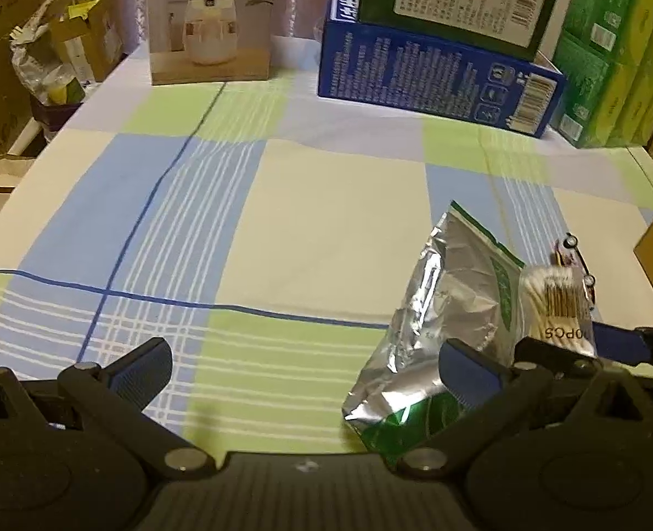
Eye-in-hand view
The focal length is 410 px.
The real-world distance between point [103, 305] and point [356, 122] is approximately 29 cm.
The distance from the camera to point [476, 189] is 35 cm.
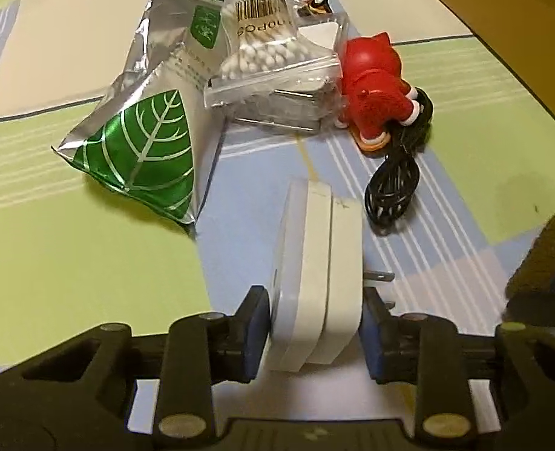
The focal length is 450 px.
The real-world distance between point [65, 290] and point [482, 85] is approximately 30 cm.
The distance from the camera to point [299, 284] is 14 cm.
